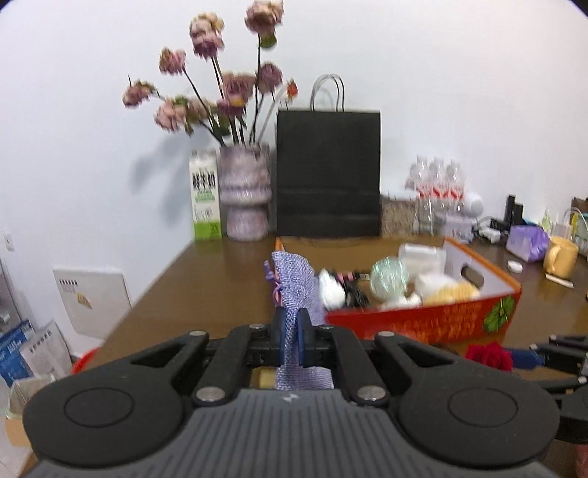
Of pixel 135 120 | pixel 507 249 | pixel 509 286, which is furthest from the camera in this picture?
pixel 135 120

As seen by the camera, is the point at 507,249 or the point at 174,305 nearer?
the point at 174,305

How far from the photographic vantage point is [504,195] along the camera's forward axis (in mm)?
758

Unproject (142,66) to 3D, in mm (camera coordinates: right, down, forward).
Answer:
(-473, -565, 632)

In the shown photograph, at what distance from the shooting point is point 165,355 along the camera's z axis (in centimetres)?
8.0

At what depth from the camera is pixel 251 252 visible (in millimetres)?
622

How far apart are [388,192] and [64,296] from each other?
134.3cm

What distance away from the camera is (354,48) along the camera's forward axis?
624 millimetres

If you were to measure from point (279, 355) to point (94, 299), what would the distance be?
115.0 cm

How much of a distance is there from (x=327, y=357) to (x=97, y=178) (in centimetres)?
98.5

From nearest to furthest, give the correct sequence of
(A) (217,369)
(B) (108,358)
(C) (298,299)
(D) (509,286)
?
(A) (217,369) < (C) (298,299) < (B) (108,358) < (D) (509,286)

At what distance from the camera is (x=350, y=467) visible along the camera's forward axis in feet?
0.119

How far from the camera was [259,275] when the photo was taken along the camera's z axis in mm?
509

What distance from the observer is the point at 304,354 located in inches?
3.73

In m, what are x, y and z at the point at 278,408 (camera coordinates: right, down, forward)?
(-0.003, 0.037, 0.054)

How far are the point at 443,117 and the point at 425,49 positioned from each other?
231 mm

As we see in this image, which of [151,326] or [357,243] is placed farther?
[357,243]

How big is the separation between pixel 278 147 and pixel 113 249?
0.689 m

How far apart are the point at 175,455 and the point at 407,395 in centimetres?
5.3

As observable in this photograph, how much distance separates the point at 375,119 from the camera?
0.593 meters

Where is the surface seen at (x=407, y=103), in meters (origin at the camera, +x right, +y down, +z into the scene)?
(0.337, -0.417, 0.677)

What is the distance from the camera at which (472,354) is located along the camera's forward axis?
0.187 m
